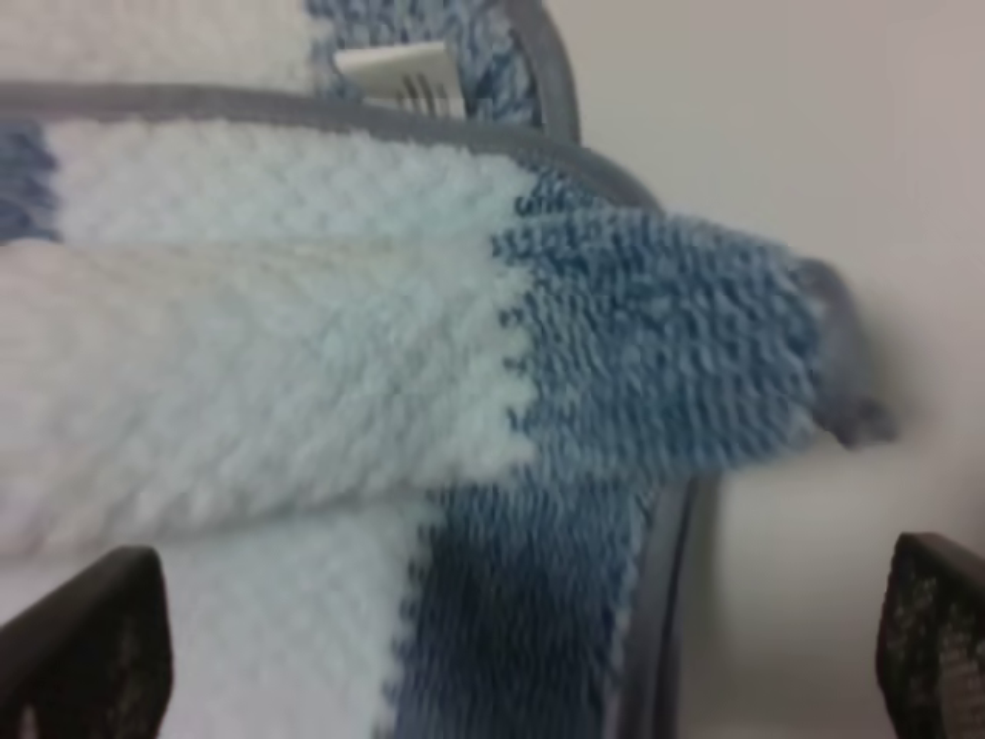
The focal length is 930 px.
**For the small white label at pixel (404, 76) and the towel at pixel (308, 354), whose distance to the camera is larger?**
The small white label lies farther out.

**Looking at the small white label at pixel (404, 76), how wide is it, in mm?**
Looks like 12 millimeters.

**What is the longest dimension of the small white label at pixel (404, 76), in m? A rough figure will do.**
0.02 meters, roughly.

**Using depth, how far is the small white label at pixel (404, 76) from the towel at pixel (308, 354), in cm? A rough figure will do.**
About 7 centimeters.

